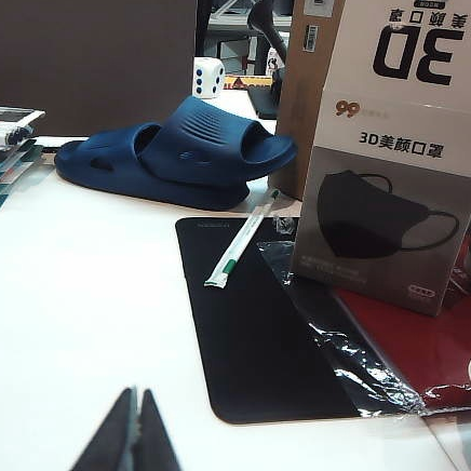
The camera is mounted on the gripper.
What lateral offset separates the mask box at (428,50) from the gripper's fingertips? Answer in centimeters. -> 17.1 cm to the right
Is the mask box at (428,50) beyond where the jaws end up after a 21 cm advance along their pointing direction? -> yes
